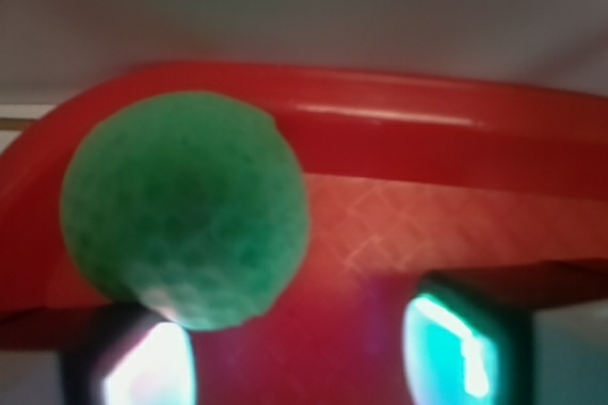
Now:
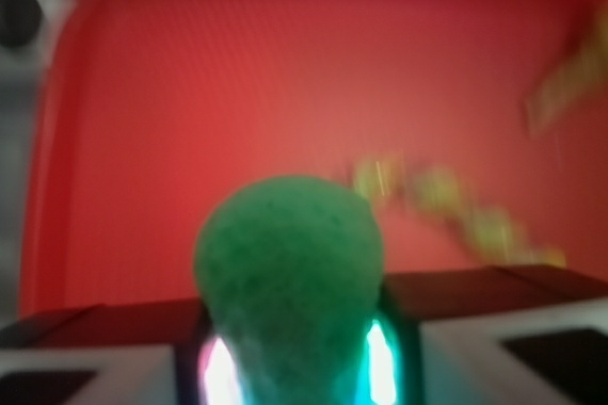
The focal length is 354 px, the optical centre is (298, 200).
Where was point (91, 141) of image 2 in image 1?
out of view
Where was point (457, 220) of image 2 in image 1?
out of view
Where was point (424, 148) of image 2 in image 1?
out of view
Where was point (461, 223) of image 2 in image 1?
out of view
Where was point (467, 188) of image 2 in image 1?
out of view
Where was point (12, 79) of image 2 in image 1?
out of view
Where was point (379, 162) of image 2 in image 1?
out of view
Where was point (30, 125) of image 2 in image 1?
out of view
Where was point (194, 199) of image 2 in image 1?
out of view
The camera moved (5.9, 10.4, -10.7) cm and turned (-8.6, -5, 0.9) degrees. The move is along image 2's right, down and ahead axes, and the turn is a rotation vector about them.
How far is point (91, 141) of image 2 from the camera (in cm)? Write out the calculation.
In image 1: out of view, so can't triangulate
Depth by eye ≈ 19.9 cm
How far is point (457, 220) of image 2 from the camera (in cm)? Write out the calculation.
In image 1: out of view, so can't triangulate
Depth by eye ≈ 17.0 cm
